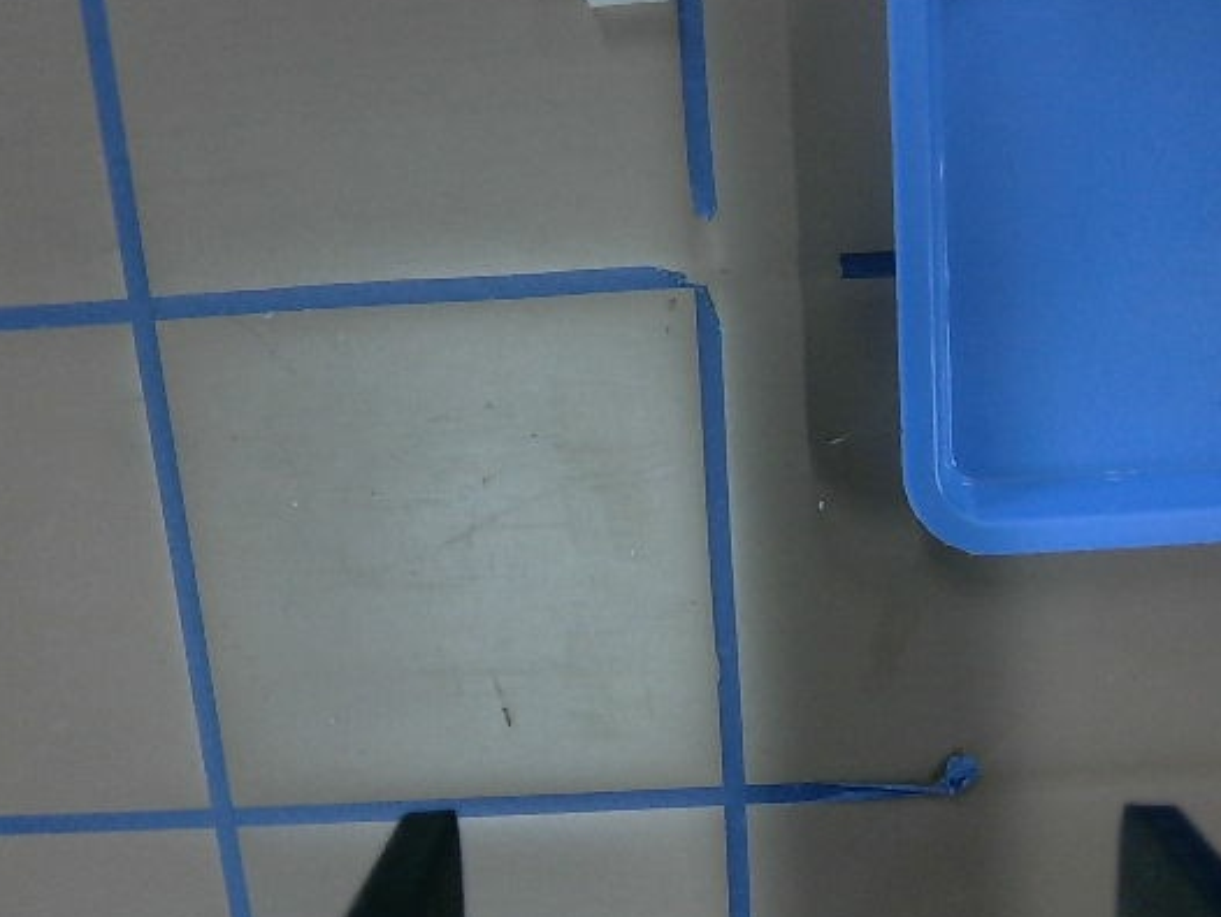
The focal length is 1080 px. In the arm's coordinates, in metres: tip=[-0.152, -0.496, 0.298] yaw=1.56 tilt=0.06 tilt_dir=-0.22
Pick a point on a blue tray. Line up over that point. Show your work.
Blue tray: at (1173, 82)
Going straight down, the gripper lands at: (753, 446)
Error right in the image ≈ 0.169 m
Error up in the image ≈ 0.148 m
Image right, in the arm's axes = (cos(yaw), sin(yaw)) = (cos(1.56), sin(1.56)) = (0.011, 1.000)
Image up, in the arm's axes = (-sin(yaw), cos(yaw)) = (-1.000, 0.011)
Move = error right * image right + error up * image up = 0.169 * (0.011, 1.000) + 0.148 * (-1.000, 0.011) = (-0.146, 0.171) m
New position = tip + move = (-0.152, -0.496) + (-0.146, 0.171) = (-0.298, -0.325) m
Distance to move = sqrt((-0.146)^2 + 0.171^2) = 0.225 m
Lined up before the move (within 0.02 m)? 0.225 >= 0.02, so no
